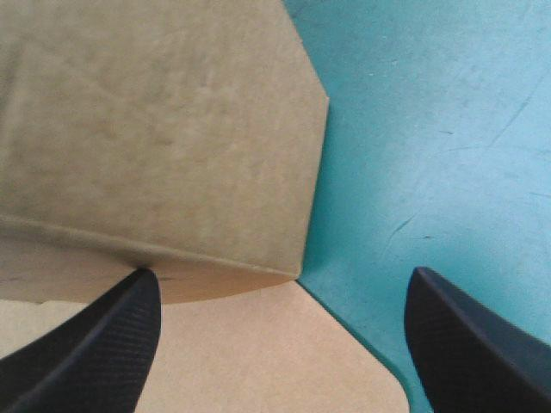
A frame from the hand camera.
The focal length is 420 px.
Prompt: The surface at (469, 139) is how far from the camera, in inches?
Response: I'd say 8.6 inches.

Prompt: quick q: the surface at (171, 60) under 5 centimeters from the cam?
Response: no

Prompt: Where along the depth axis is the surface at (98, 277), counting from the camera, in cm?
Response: It's roughly 13.7 centimeters from the lens.

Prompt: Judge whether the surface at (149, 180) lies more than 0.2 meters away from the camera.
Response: no

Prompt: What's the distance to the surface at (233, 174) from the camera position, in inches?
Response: 5.6 inches from the camera.

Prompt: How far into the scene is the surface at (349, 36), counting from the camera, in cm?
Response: 24.8 centimeters.

